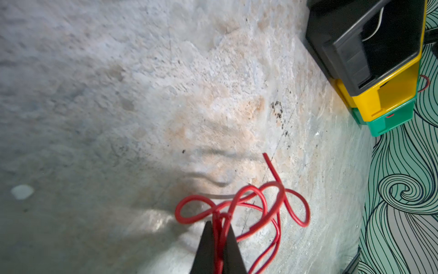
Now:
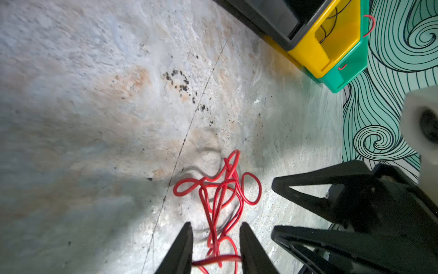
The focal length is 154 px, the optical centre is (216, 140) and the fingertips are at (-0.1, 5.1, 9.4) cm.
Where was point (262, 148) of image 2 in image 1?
[314, 176]
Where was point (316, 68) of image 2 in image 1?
[367, 113]
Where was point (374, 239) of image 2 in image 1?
out of view
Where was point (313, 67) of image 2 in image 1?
[366, 111]
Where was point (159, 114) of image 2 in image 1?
[263, 134]
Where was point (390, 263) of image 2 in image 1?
out of view
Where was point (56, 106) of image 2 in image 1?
[220, 119]
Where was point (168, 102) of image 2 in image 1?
[269, 126]
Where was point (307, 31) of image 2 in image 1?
[375, 84]
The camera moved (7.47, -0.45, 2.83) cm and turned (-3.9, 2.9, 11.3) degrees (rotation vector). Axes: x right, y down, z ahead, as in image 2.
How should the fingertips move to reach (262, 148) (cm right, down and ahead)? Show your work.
In image 1: (314, 176)
Lens distortion: small
Without the rotation = (314, 176) rotated by (3.9, -2.9, -11.3) degrees = (306, 146)
Disparity in x = 306 - 262 = 44 px
Pixels from centre = 306 - 216 = 90 px
Depth = (focal length * move right - pixels from centre * move ahead) / disparity = (154 * 7.47 - 90 * 2.83) / 44 = (1150.38 - 254.7) / 44 = 895.68 / 44 = 20.4 cm
Right of the camera ~ 6.2 cm
Down from the camera ~ 0.9 cm
From the fingertips = (right, down, depth) - fingertips = (6.2, 0.9, 20.4) - (-0.1, 5.1, 9.4) = (6.3, -4.2, 11.0) cm
Would closing now pinch that exact spot? no
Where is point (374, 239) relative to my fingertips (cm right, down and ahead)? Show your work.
In image 1: out of view, so can't triangulate
Depth by eye ~ 9.1 cm
Right of the camera ~ 9.4 cm
Down from the camera ~ 5.4 cm
From the fingertips = (right, down, depth) - fingertips = (9.4, 5.4, 9.1) - (-0.1, 5.1, 9.4) = (9.5, 0.3, -0.3) cm
Would closing now pinch that exact spot? no
